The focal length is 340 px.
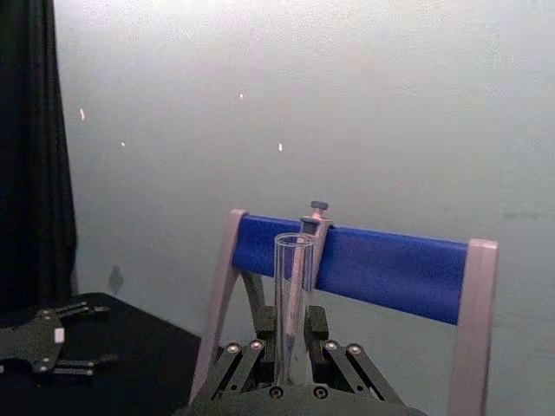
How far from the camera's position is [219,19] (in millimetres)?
580

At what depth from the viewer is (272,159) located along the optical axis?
53.7 centimetres

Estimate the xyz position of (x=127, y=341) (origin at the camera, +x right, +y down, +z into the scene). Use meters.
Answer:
(-0.278, 0.249, 0.636)

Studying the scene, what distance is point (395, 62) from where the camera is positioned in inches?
16.38

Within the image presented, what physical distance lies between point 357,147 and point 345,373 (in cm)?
37.0

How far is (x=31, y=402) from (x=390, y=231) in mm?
532

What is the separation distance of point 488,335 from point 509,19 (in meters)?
0.315

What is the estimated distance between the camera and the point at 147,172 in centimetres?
73.3

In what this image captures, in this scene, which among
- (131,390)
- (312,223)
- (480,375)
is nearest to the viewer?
(480,375)

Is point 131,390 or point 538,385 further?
point 131,390

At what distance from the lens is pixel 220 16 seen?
578 mm

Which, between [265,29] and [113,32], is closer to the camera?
[265,29]

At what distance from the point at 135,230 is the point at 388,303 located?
2.064 feet

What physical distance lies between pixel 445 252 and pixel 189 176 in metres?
0.489

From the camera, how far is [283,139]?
0.523 meters

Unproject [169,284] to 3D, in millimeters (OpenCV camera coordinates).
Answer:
(-224, 162, 721)

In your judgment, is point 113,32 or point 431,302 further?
point 113,32

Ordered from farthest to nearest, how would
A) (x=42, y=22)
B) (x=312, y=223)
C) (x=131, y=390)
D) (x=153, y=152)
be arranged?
(x=42, y=22) → (x=153, y=152) → (x=131, y=390) → (x=312, y=223)

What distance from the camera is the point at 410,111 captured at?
0.411 metres

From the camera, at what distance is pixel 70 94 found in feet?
2.966

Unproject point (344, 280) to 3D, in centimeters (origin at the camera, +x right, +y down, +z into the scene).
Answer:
(7.0, 7.3, 34.4)

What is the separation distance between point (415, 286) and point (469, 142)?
18.4 cm

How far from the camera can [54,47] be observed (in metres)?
0.912
